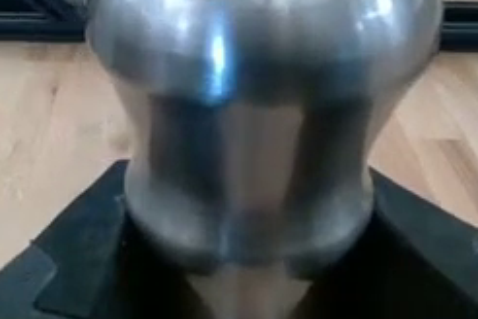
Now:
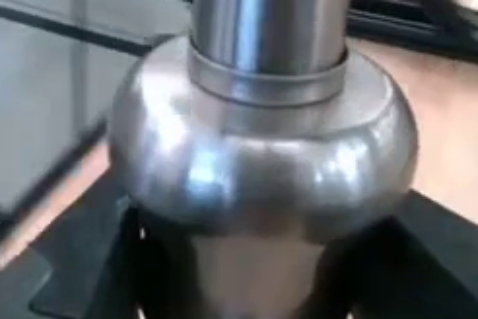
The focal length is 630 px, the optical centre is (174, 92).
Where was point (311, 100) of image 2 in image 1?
moved
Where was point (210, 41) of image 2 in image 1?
moved
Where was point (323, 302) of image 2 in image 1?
on the gripper
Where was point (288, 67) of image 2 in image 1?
moved
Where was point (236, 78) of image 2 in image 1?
moved
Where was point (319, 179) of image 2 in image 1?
moved
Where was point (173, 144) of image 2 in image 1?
moved
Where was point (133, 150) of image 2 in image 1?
moved
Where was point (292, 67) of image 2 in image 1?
moved
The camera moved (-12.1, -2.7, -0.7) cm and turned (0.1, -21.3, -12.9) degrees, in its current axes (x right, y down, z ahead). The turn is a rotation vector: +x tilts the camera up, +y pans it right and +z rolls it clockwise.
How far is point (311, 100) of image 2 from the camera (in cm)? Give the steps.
Same point in image 1: it moved, so can't triangulate
Depth ≈ 7.8 cm
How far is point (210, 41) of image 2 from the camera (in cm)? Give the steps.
Same point in image 1: it moved, so can't triangulate
Depth ≈ 7.9 cm
